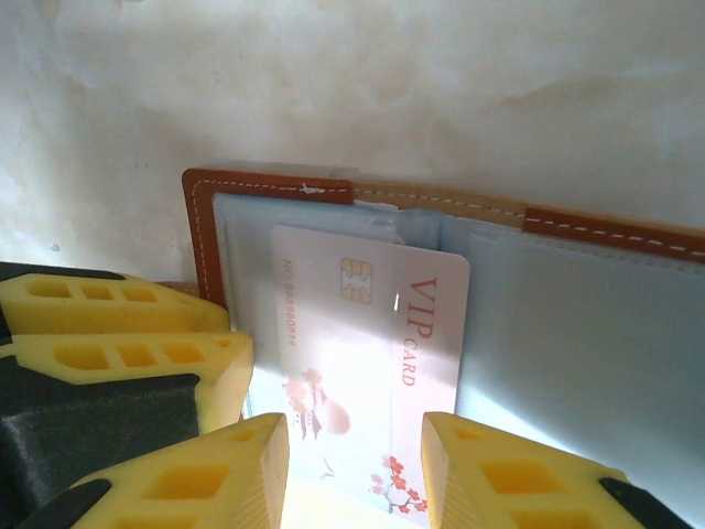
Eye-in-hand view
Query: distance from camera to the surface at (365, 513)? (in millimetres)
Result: 157 millimetres
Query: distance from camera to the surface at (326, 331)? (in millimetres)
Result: 122 millimetres
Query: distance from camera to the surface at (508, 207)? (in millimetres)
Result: 98 millimetres
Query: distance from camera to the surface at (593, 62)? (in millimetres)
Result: 83 millimetres
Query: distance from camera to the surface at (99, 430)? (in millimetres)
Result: 84 millimetres
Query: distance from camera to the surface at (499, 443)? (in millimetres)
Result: 74 millimetres
